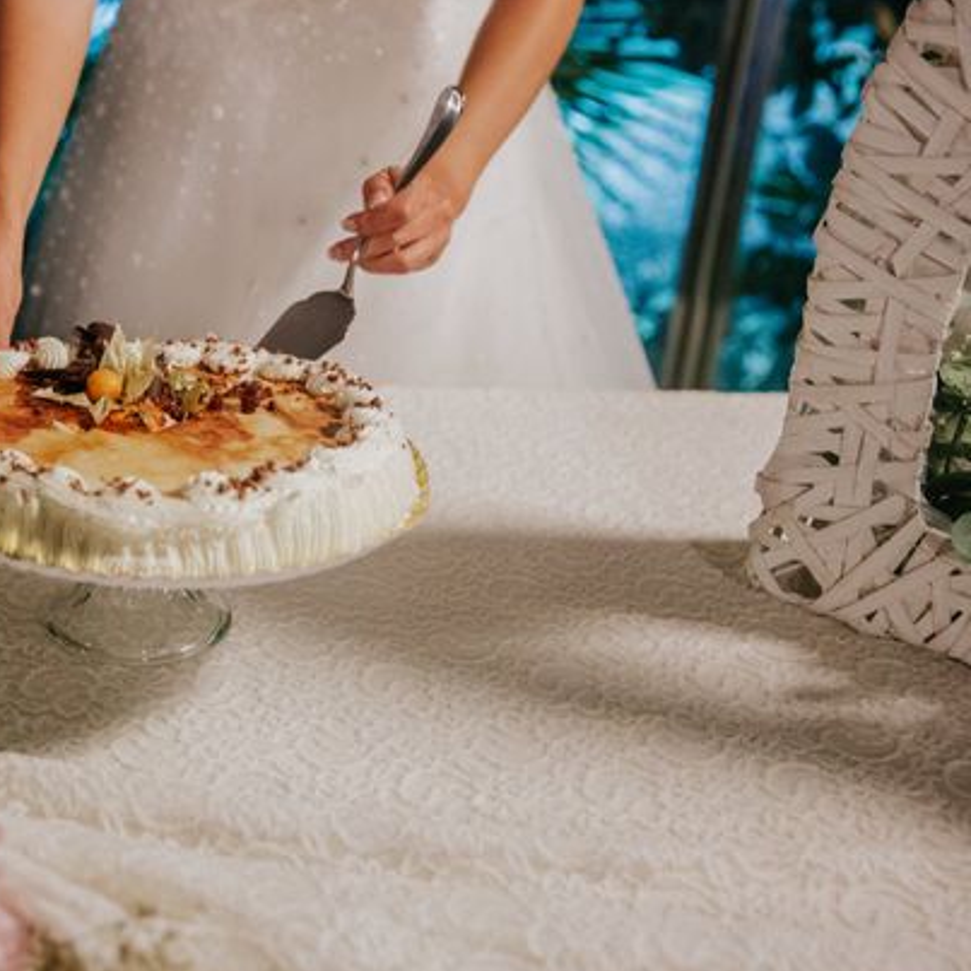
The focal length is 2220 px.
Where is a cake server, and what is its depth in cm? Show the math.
Pixel: (338, 304)
Endpoints: (290, 355), (461, 92)
Size in pixels = √((461 - 290)² + (355 - 92)²) = 314 px
Actual size ≈ 19.7 cm
Distance from the camera = focal length · actual size / size in pixels = 2220 · 19.7 / 314 = 139.3 cm
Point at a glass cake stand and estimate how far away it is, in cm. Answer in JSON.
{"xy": [133, 598], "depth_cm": 120.0}
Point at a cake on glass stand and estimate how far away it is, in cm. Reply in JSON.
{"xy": [152, 478], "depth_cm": 108.2}
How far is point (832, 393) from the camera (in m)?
1.157
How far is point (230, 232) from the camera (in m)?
1.792
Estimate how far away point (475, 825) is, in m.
1.021
